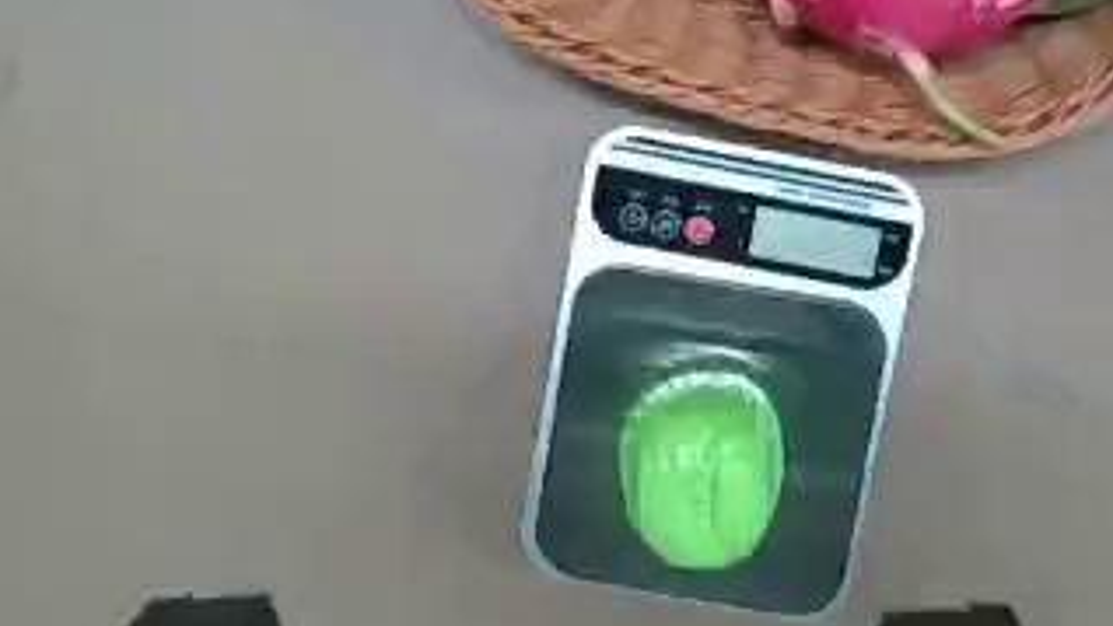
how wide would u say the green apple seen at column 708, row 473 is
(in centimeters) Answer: It's about 6.3 centimeters across.
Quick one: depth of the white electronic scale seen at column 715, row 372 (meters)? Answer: 0.591 meters, roughly.
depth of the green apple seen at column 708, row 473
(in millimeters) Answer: Looks like 517 millimeters.
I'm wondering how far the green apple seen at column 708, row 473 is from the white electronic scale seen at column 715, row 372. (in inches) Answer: Roughly 3.1 inches.
